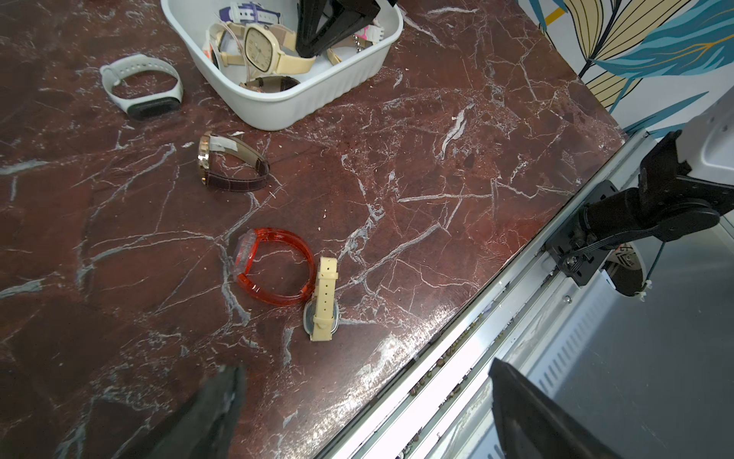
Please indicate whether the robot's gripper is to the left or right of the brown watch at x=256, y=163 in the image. Right.
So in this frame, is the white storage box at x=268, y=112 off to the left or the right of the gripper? Left.
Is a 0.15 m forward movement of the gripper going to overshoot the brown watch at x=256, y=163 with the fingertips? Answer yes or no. No.
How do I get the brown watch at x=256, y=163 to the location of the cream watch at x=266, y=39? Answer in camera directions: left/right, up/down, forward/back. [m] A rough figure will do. Right 0.03 m, then up 0.10 m, then back 0.04 m.
